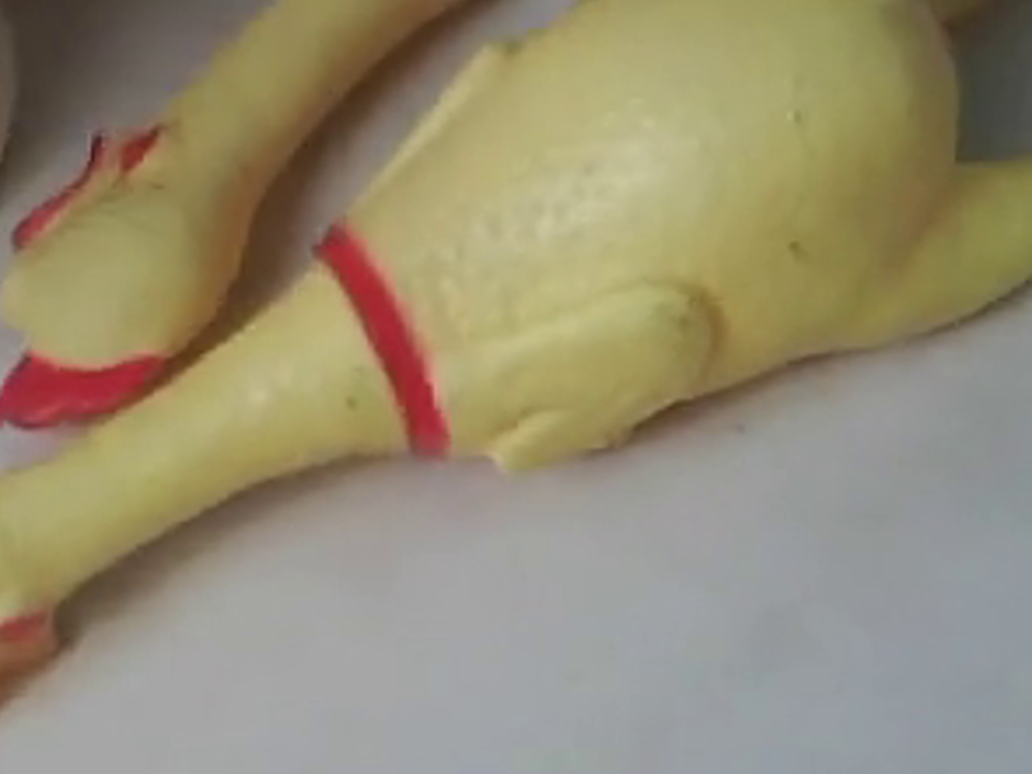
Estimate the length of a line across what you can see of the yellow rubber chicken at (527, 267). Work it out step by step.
True size ≈ 7.8 cm
Edge pixels: (453, 82), (599, 446)
Size in the image = √((599 − 453)² + (446 − 82)²) = 392 px
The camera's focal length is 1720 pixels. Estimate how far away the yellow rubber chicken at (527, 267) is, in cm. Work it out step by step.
Depth = focal length × true size ÷ size in the image = 1720 × 7.8 ÷ 392 = 34.2 cm
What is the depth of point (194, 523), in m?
0.385
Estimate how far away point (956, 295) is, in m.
0.345
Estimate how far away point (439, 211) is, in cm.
33.1
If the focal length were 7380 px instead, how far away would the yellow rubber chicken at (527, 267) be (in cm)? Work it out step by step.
Depth = focal length × true size ÷ size in the image = 7380 × 7.8 ÷ 392 = 146.8 cm
